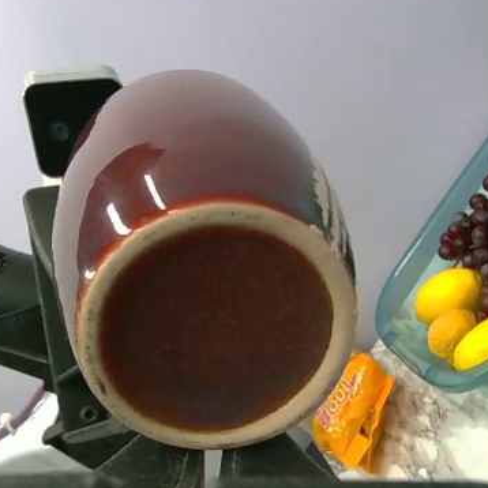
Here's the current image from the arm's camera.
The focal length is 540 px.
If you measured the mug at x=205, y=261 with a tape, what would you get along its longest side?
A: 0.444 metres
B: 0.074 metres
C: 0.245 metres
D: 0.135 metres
B
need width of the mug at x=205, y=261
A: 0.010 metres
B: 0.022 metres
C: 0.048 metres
C
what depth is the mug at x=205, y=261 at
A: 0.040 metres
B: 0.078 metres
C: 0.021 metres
B
